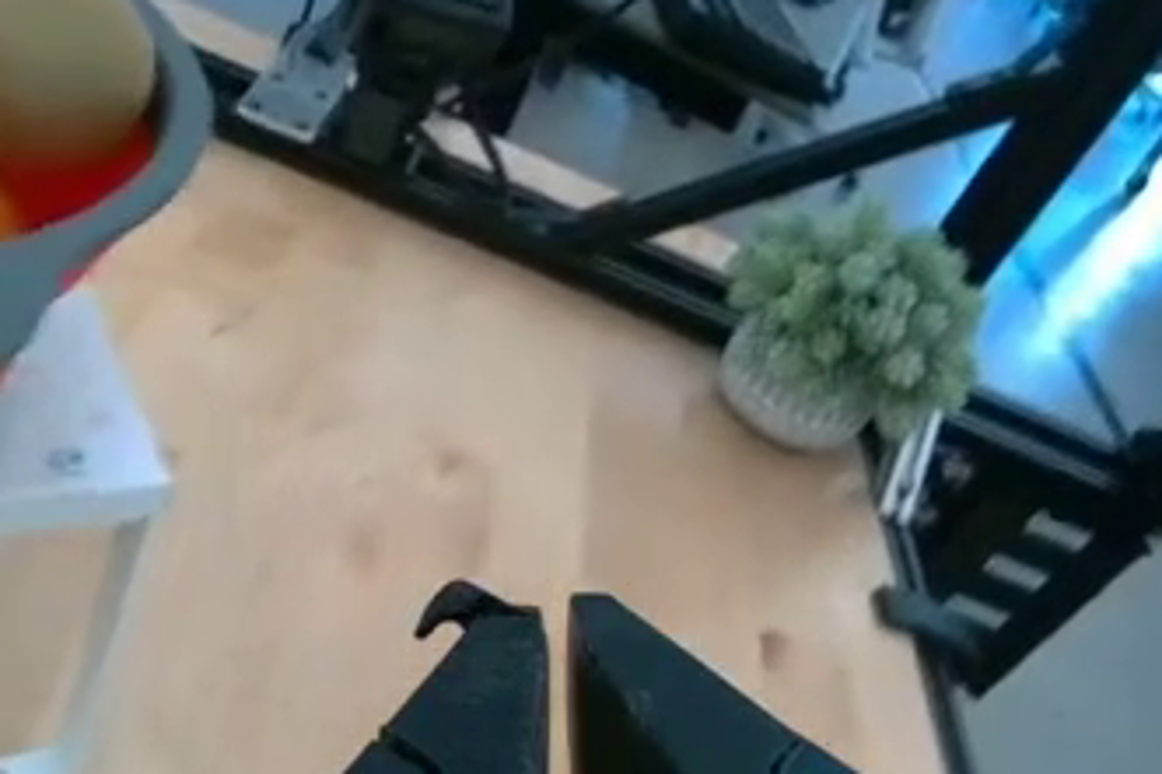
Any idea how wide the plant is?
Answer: 9.8 cm
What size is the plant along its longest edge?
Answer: 13.8 cm
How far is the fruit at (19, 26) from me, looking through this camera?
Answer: 23.2 cm
